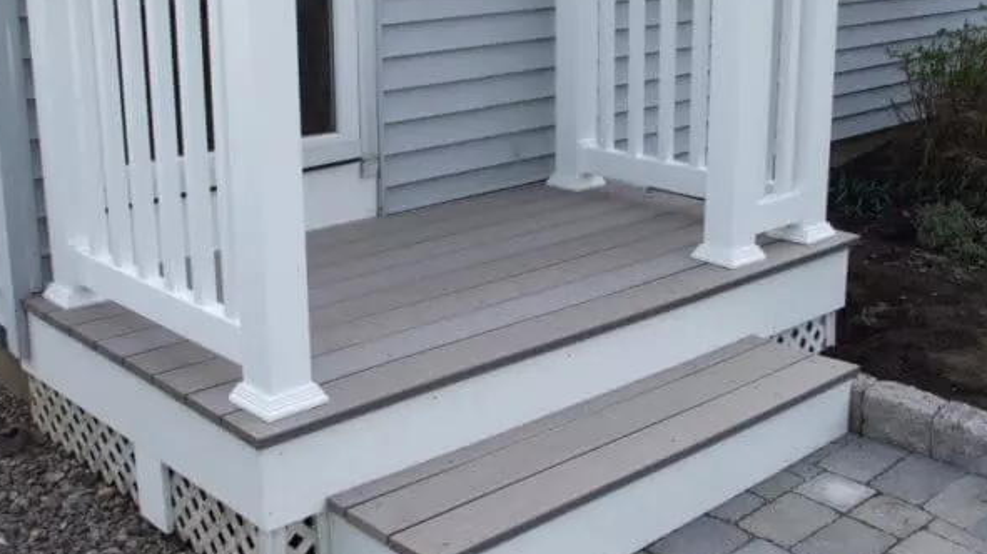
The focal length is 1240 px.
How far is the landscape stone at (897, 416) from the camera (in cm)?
325.6
